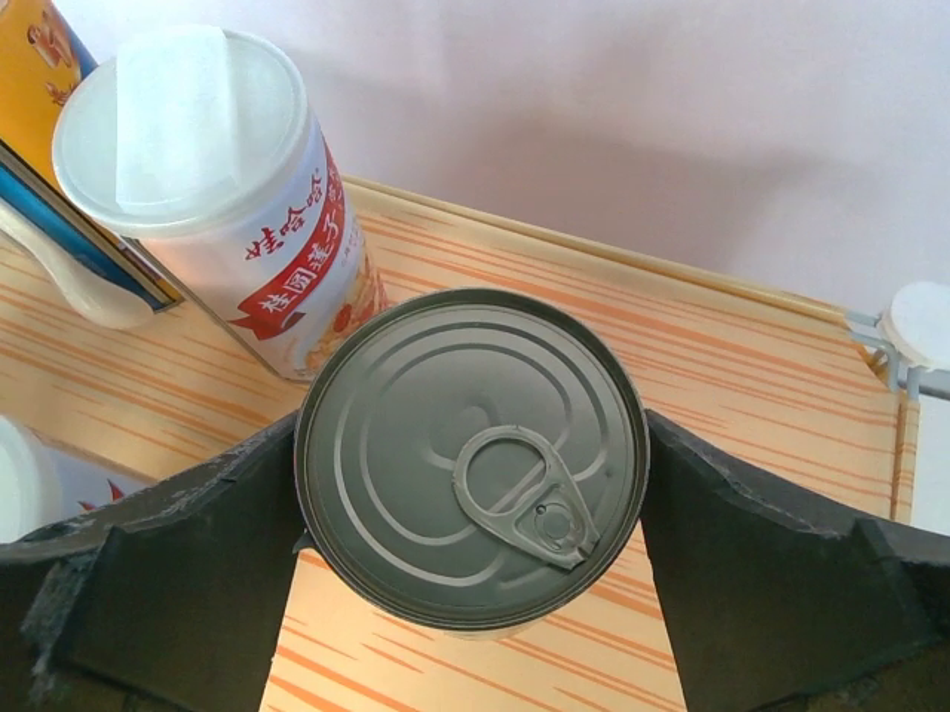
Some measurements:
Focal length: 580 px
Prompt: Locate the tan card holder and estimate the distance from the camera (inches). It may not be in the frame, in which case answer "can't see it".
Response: can't see it

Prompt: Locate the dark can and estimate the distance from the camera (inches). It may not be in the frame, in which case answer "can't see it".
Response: x=474, y=453, 5 inches

